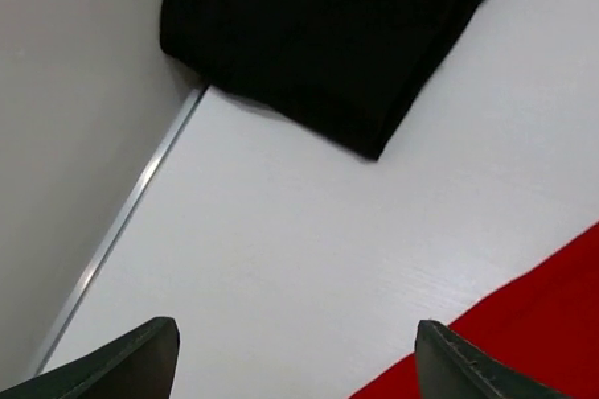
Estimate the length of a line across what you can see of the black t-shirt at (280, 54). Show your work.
True span ≈ 25.7 cm
Edges: (167, 54), (447, 54)
Span in the image = 447 - 167 = 280 px
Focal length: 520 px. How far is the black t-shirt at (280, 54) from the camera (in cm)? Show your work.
Distance = focal length × true span / span in the image = 520 × 25.7 / 280 = 47.7 cm
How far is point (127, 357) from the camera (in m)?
0.113
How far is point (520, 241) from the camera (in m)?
0.385
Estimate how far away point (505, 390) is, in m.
0.090
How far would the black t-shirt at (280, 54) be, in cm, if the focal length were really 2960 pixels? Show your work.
Distance = focal length × true span / span in the image = 2960 × 25.7 / 280 = 271.7 cm
